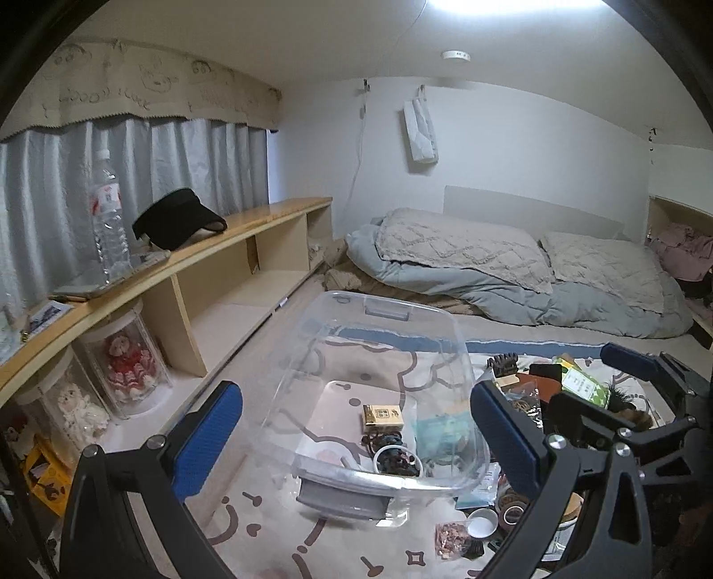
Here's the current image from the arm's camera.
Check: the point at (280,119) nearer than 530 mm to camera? no
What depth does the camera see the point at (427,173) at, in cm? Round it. Estimated at 117 cm.
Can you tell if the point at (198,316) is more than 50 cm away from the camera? yes
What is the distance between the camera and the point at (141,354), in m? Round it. That's 0.44 m.
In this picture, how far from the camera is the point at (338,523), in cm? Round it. 30 cm or so.
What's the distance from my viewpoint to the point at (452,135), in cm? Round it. Around 105 cm.
